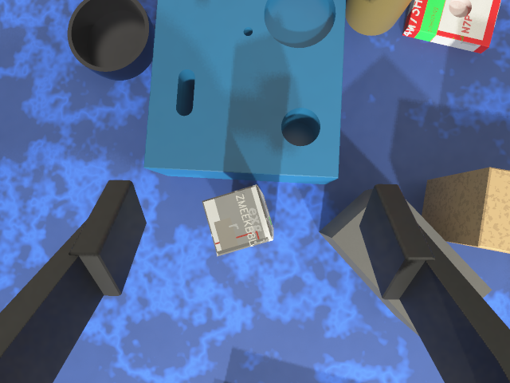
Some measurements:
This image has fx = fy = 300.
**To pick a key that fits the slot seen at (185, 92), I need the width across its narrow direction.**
~12 mm

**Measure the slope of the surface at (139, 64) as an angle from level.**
~86 deg

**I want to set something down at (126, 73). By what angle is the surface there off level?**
~85 deg

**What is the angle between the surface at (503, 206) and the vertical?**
~90 deg

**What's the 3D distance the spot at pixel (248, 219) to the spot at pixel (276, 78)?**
~107 mm

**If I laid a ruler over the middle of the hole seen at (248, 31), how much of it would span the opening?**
~6 mm

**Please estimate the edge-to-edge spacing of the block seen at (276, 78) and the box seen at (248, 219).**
~11 mm

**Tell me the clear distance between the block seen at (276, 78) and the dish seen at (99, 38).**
~17 mm

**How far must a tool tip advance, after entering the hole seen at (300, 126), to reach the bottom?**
~34 mm

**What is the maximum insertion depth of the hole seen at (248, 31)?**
~7 mm

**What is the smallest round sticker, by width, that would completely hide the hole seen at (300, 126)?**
~26 mm

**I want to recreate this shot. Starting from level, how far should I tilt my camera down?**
~85 deg

